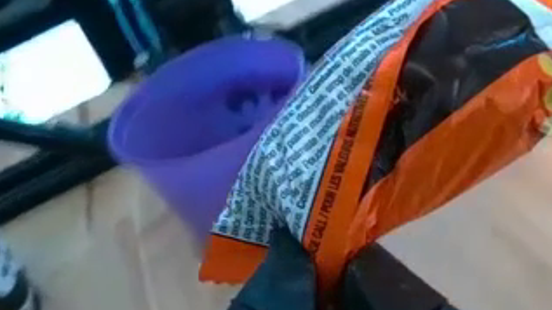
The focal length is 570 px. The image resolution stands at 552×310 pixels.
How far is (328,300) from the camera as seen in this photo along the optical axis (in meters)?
0.09

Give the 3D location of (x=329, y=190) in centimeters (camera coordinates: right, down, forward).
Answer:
(0.9, 0.6, 9.1)

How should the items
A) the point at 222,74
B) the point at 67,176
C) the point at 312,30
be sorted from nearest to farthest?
the point at 222,74
the point at 67,176
the point at 312,30

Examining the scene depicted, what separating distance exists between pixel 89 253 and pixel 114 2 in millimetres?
601

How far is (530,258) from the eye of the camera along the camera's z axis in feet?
1.15

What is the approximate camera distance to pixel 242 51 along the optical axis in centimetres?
45.3

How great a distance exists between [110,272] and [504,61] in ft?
1.43

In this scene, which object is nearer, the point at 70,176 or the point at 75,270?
the point at 75,270

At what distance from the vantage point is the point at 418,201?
0.09 metres

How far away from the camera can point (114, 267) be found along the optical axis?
18.71 inches

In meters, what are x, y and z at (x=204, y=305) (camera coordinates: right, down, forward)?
(-0.052, 0.109, 0.410)

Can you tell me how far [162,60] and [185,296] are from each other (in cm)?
24.0

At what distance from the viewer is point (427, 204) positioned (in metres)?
0.09

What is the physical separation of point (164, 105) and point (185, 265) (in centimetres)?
12.9

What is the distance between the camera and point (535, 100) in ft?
0.30

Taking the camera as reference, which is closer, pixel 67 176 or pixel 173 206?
pixel 173 206

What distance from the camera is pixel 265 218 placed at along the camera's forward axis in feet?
0.34
